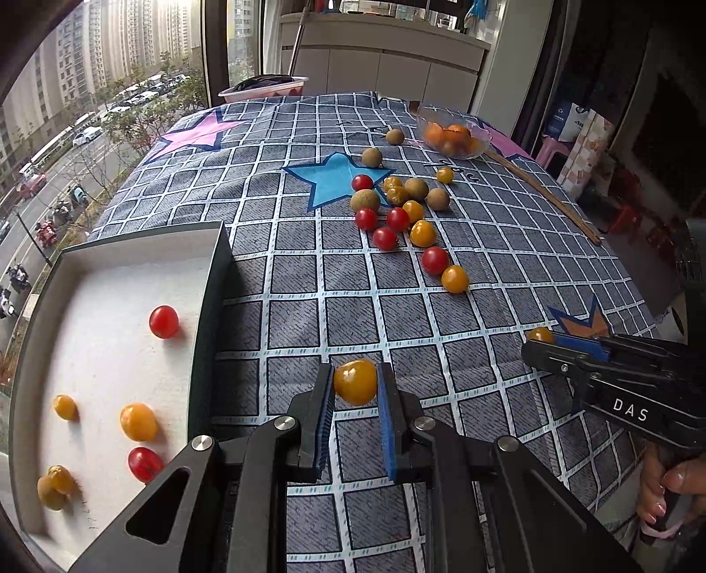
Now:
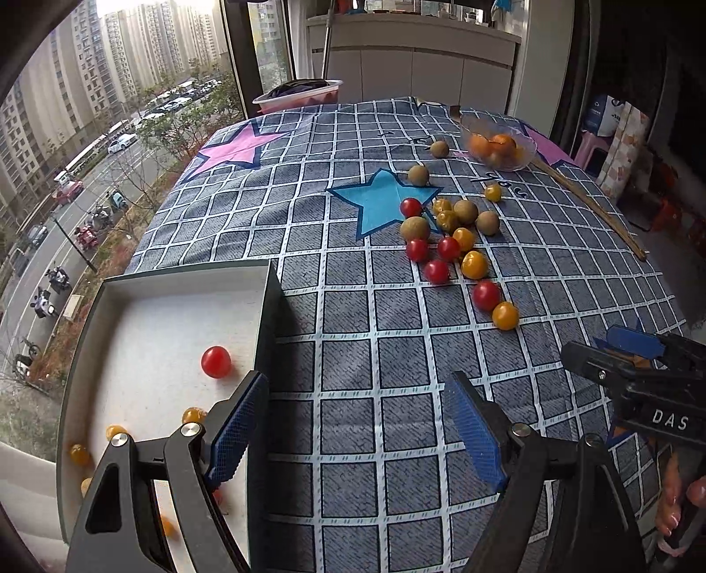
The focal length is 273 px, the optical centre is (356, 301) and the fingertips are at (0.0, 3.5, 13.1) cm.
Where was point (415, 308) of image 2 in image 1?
[363, 271]
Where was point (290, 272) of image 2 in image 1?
[241, 239]
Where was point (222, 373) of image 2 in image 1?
[169, 333]
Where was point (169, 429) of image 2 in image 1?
[114, 395]
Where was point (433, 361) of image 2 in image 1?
[382, 320]
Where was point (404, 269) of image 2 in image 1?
[353, 237]
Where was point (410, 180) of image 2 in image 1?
[363, 161]
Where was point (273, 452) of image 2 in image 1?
[217, 414]
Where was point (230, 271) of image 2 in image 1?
[182, 236]
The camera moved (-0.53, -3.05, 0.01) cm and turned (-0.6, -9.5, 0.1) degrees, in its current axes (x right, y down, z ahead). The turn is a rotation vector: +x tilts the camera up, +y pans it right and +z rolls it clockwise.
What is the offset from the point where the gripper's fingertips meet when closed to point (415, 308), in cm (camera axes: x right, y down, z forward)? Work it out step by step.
Match in image 1: (363, 271)
Lens distortion: small
Without the rotation = (363, 271) rotated by (0.6, 9.5, -0.1) degrees = (409, 267)
Parallax in y = 267 − 308 = -41 px
Pixels from centre = 267 − 301 = -34 px
Depth = (focal length × move down − pixels from centre × move ahead) / parallax = (273 × (-3.05) − (-34) × 0.01) / (-41) = (-832.65 − (-0.34)) / (-41) = -832.31 / (-41) = 20.3 cm
Right of the camera = (x − centre x) × depth / focal length = (415 − 356) × 20.3 / 273 = 4.4 cm
Down from the camera = (y − centre y) × depth / focal length = (308 − 301) × 20.3 / 273 = 0.5 cm
Offset = (right, down, depth) − fingertips = (4.4, 0.5, 20.3) − (0.0, 3.5, 13.1) = (4.4, -3.0, 7.2) cm
Would closing now pinch that exact spot? no
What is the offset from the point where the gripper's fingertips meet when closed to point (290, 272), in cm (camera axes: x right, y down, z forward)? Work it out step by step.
Match in image 1: (241, 239)
Lens distortion: too large to triangulate
Depth by eye ≈ 23.0 cm
Right of the camera ≈ -5.7 cm
Down from the camera ≈ -2.5 cm
Offset = (right, down, depth) − fingertips = (-5.7, -2.5, 23.0) − (0.0, 3.5, 13.1) = (-5.7, -6.0, 9.9) cm
Would closing now pinch that exact spot? no
